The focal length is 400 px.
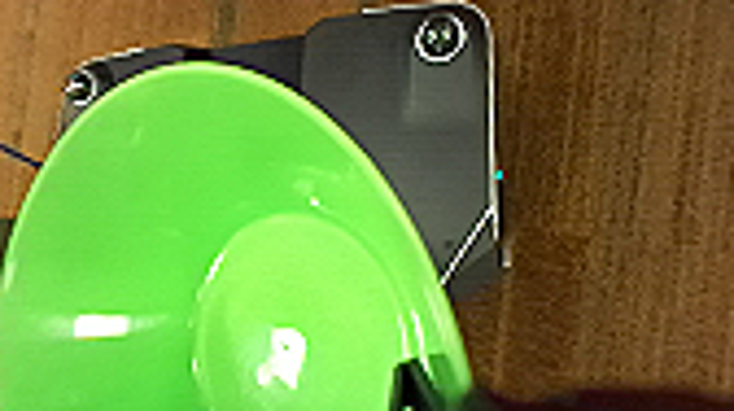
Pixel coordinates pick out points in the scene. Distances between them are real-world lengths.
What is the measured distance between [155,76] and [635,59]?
72.7 centimetres

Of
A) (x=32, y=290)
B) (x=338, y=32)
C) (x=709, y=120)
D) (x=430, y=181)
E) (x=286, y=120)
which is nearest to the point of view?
(x=286, y=120)

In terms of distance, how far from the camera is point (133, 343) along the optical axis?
18.4 cm

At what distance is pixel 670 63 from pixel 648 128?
10.7 cm

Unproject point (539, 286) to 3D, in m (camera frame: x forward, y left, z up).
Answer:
(0.659, -0.290, -0.135)

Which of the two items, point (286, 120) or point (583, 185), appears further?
point (583, 185)

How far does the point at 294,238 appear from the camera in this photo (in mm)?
182

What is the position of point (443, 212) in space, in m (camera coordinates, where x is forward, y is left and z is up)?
(0.418, -0.082, -0.007)

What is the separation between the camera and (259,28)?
33.06 inches

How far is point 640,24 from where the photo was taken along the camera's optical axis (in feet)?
2.077

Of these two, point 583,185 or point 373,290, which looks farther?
point 583,185

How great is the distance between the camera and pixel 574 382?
25.20 inches

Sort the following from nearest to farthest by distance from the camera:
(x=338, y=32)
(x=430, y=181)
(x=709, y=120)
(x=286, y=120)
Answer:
(x=286, y=120) < (x=430, y=181) < (x=338, y=32) < (x=709, y=120)

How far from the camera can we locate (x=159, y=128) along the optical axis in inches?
6.62

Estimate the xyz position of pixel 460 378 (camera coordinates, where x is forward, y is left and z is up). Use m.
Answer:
(0.110, -0.026, -0.048)

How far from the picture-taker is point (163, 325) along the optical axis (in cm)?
19.1

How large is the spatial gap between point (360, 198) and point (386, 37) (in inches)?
14.41

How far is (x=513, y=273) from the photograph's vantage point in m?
0.672

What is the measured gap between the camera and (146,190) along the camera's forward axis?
0.592 feet

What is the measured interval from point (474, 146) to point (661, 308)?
0.452 meters

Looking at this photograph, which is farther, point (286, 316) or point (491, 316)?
point (491, 316)

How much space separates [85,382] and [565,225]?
66.0cm

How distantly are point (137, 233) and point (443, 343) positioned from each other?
14.8 centimetres
